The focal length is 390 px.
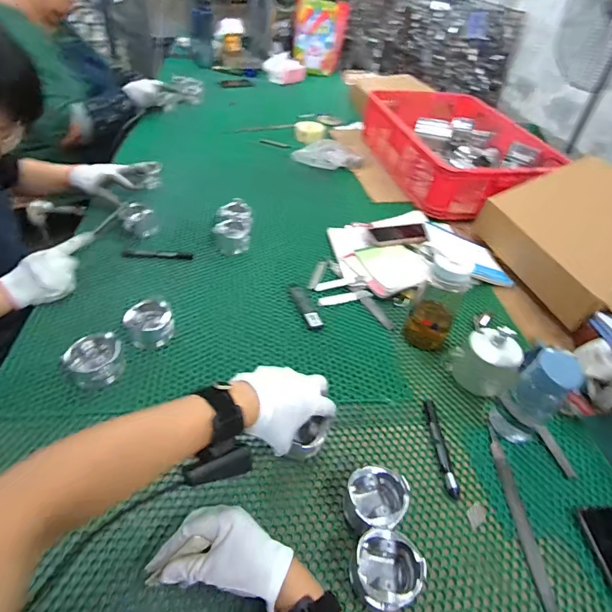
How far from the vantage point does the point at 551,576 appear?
466 millimetres

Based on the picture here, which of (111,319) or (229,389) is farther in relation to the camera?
(111,319)

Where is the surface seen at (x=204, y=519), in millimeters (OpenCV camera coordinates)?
(-107, 225, 408)

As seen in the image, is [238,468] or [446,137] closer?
[238,468]

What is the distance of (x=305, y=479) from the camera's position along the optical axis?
521 millimetres

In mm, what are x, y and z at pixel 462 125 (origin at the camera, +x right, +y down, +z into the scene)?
(473, -545, 1170)

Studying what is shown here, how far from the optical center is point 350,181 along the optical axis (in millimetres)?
1098

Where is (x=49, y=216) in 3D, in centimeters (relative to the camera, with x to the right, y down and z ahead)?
(-100.7, -35.0, 152.0)

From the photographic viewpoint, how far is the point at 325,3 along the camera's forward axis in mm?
1722

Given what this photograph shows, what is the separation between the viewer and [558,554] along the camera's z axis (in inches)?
19.08

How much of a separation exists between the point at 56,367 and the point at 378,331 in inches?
20.88

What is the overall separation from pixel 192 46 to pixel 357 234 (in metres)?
1.70

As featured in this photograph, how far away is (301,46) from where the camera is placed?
1.85 m

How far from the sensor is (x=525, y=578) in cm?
46.1

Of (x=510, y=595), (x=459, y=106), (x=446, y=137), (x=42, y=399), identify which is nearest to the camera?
(x=510, y=595)

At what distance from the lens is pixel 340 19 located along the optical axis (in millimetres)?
1825

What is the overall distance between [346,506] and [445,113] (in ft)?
4.34

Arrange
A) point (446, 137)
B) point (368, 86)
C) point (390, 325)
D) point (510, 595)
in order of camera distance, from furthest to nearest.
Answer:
point (368, 86)
point (446, 137)
point (390, 325)
point (510, 595)

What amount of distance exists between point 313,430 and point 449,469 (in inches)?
8.11

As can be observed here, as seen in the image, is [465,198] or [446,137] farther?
[446,137]

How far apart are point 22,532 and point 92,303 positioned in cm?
50.0

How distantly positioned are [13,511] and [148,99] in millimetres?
1491

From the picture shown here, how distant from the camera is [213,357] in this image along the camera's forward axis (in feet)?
2.12
